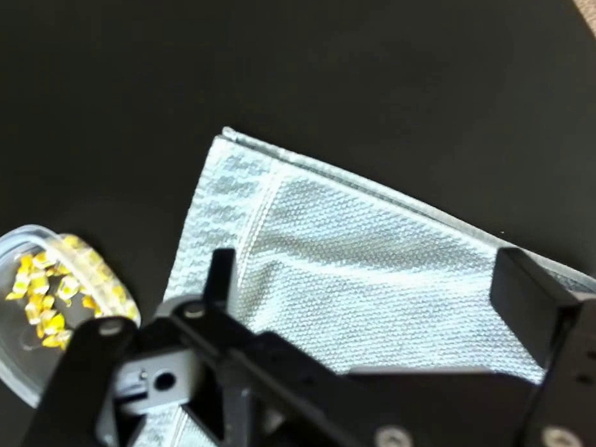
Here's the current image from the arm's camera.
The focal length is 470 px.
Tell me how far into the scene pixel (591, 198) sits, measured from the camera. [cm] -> 32.8 cm
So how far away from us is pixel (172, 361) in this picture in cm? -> 11.2 cm
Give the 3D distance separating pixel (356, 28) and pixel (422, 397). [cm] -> 30.3 cm
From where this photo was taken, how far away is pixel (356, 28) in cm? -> 33.9 cm
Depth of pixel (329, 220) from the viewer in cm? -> 37.8 cm
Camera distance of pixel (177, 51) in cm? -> 37.7 cm
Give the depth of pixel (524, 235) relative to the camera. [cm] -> 34.8 cm
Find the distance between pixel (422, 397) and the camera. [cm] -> 9.0 cm
